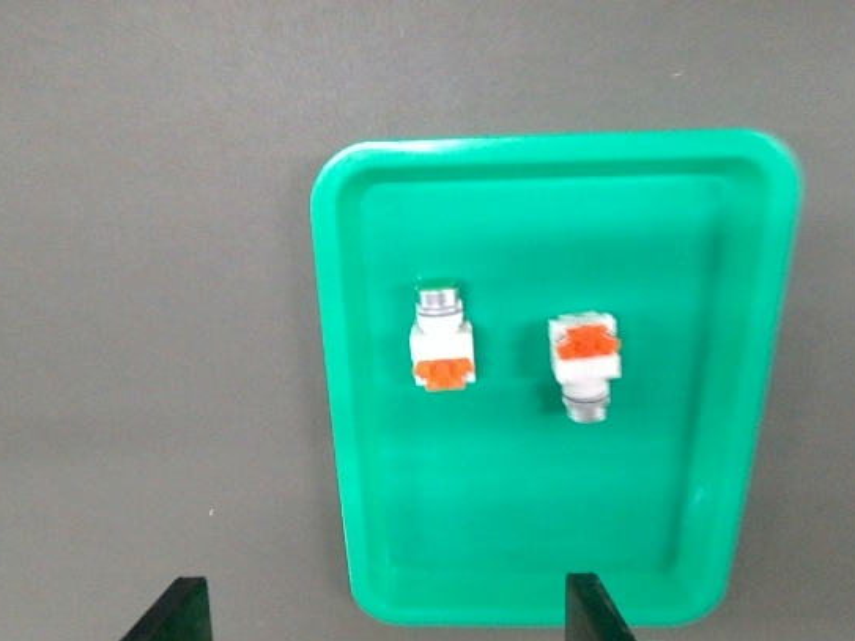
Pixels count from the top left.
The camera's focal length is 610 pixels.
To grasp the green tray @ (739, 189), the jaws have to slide right.
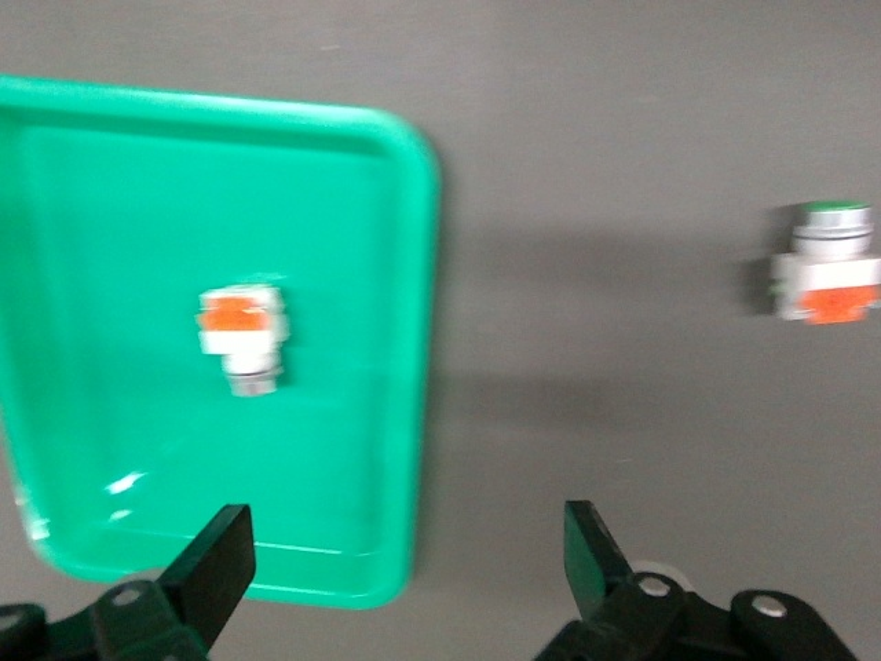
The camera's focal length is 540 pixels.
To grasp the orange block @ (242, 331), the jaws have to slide left.
